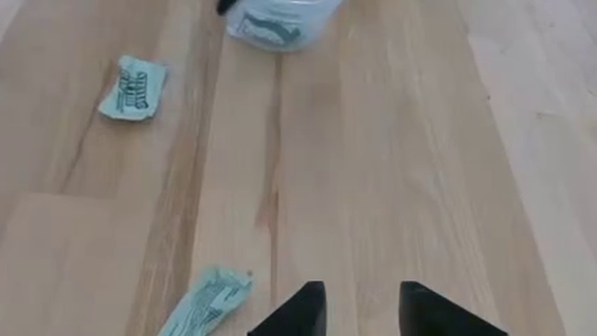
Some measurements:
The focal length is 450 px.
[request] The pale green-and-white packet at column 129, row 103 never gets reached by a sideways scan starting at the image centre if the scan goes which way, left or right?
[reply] right
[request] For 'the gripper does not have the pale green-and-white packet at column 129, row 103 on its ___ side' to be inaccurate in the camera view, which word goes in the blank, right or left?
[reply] left
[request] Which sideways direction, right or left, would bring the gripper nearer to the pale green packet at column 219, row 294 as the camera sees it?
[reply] left
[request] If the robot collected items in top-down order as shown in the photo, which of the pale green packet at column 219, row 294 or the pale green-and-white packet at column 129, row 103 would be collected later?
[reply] the pale green packet
